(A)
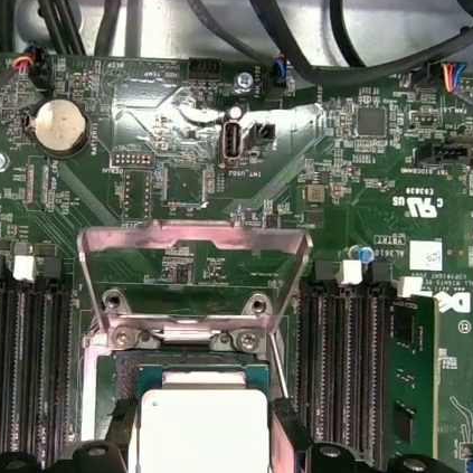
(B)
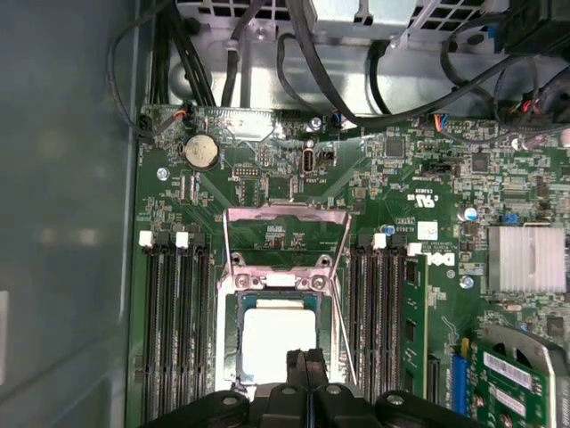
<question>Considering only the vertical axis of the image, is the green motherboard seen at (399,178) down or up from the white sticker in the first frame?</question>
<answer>up</answer>
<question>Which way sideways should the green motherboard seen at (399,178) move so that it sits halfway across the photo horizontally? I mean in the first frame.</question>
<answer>left</answer>
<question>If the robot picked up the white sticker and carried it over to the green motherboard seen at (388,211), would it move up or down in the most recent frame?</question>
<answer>up</answer>
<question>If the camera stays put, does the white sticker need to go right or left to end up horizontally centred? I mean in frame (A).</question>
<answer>left</answer>
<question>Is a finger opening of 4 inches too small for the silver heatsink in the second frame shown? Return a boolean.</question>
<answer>False</answer>
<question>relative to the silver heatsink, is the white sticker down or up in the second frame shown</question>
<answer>down</answer>
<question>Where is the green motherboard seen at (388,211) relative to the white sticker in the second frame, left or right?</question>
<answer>left</answer>
